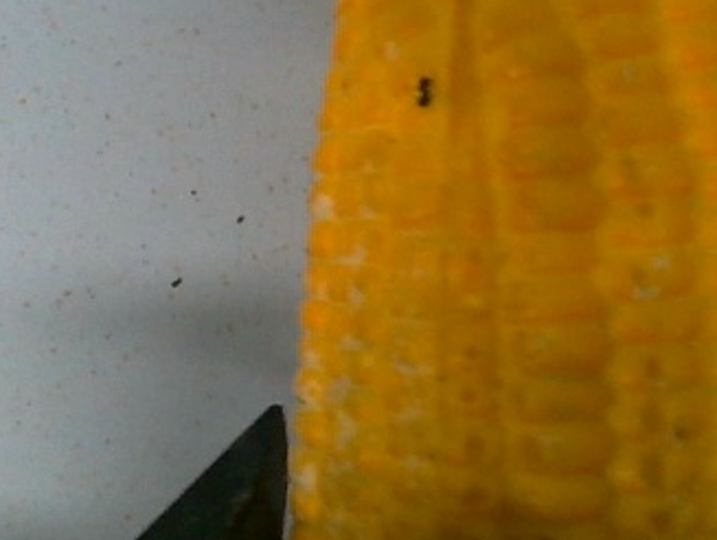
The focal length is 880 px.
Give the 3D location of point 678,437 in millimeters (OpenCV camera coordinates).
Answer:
(25, 13, 67)

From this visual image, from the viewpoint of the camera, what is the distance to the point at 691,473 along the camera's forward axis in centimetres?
6.7

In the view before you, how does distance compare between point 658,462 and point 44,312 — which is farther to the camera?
point 44,312

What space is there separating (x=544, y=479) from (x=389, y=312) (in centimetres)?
1.8

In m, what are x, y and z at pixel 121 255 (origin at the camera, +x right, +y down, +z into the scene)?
(-0.030, -0.002, 0.114)

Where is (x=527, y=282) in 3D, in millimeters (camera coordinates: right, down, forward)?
(13, 1, 68)

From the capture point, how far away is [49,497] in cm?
11.6

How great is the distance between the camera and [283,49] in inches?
4.41

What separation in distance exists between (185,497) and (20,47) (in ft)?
0.210

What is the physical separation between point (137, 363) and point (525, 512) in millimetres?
63

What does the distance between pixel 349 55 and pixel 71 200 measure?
0.052m

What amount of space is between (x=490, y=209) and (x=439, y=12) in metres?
0.017

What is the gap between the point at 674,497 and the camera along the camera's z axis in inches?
2.64

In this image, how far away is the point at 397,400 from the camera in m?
0.072

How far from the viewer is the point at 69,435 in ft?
0.379

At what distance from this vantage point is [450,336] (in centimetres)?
7.0

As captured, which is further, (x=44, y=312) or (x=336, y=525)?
(x=44, y=312)

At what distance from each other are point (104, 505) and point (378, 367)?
2.32 inches

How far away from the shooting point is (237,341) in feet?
0.374

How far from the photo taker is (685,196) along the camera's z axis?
0.067 m

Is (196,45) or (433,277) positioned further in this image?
(196,45)
